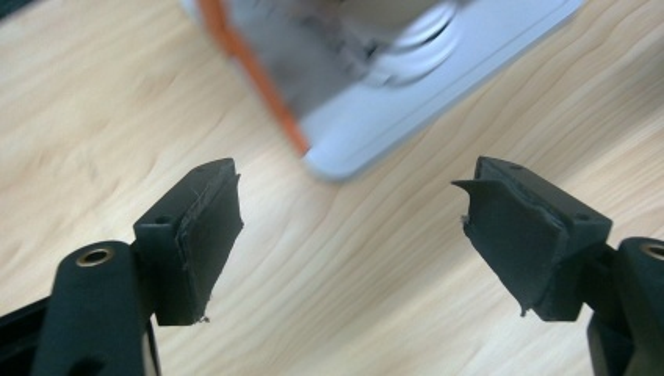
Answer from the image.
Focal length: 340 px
<question>Looking at this photo, what's the depth of the rack @ (407, 118)? Reply in plain English.</question>
<answer>Estimated at 23.8 cm.</answer>
<question>Between the rack @ (407, 118) and the surface at (342, 35), how far is it? Reply in plain English.</question>
<answer>Best guess: 8.4 cm.</answer>
<question>am i right that the surface at (196, 331) is further from camera than the surface at (83, 180)</question>
<answer>No.</answer>
<question>Work out how much farther the surface at (342, 35) lies from the camera than the surface at (177, 337) does. Reply in plain English.</question>
<answer>I'd say 4.5 cm.</answer>
<question>Which one's nearer, the surface at (528, 292) or the surface at (396, 104)? Reply in plain English.</question>
<answer>Closer: the surface at (528, 292)</answer>
<question>Under 8 cm from the camera, the surface at (487, 210)?</question>
<answer>No.</answer>
<question>I need the actual distance from the surface at (487, 210) to the surface at (177, 337), not the on-screen one. Reply in plain English.</question>
<answer>I'd say 20.3 cm.</answer>
